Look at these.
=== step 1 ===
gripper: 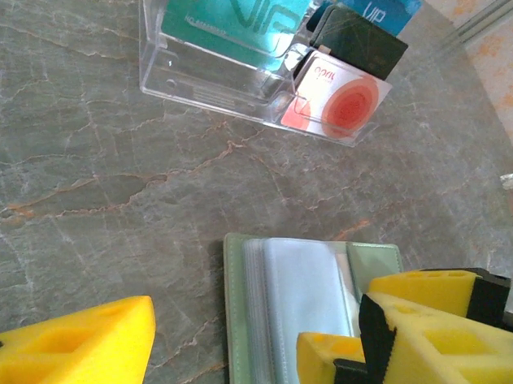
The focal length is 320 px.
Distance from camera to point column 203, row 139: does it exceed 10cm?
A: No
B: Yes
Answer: B
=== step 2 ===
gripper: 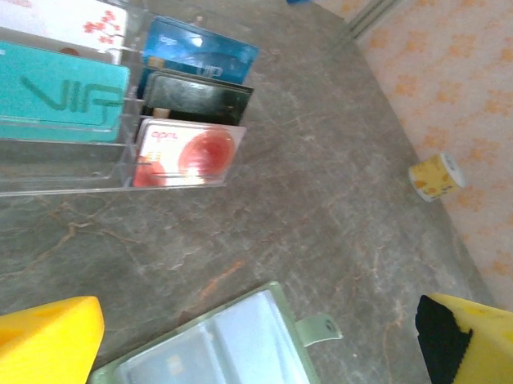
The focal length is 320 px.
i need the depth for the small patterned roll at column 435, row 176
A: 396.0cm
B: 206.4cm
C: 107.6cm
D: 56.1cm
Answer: D
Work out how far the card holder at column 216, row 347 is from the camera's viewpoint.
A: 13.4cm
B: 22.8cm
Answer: B
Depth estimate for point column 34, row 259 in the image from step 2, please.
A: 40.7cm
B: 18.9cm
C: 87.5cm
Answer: B
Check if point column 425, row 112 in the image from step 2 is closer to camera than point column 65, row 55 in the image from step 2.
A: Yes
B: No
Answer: B
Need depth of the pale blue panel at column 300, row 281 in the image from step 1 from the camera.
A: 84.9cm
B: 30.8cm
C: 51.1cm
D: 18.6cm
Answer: D
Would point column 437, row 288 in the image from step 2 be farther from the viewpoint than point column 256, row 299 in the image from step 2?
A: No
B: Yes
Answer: B
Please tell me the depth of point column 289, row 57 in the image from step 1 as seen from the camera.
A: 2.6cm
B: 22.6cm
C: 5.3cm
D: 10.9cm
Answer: B
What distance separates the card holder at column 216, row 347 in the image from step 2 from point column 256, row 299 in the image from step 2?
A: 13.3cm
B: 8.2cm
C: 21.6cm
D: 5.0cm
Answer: D
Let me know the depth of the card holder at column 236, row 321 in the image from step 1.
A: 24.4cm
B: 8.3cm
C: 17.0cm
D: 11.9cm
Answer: C
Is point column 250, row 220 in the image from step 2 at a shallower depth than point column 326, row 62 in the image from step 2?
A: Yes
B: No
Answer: A
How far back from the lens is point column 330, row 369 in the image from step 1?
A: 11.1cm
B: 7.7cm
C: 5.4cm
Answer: A
